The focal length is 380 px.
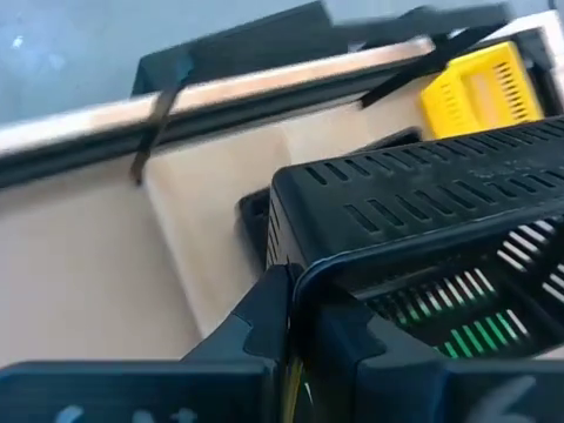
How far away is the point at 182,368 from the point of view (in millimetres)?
34

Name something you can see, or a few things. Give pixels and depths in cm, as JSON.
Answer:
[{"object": "tilted black basket", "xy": [467, 201], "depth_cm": 10.3}]

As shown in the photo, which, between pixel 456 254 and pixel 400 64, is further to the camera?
pixel 400 64

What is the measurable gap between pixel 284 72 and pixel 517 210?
293mm

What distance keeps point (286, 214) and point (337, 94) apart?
0.952 ft

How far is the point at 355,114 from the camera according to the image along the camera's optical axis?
33.4cm

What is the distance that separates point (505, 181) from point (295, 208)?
0.060m

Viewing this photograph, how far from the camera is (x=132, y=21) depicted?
1.054 metres

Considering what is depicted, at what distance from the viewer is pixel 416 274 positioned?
0.592ft

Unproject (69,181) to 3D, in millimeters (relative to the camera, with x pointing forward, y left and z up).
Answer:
(266, 154, 22)

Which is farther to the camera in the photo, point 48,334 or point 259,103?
point 259,103

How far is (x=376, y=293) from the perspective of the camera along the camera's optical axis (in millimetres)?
171

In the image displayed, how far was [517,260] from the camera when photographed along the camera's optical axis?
18.0cm

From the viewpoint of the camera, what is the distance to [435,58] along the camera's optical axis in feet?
0.893

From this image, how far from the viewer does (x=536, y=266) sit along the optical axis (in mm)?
174

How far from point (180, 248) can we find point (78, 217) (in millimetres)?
83

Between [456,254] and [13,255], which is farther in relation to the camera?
[13,255]

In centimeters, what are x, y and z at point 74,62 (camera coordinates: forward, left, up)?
(97.4, 55.2, 39.6)
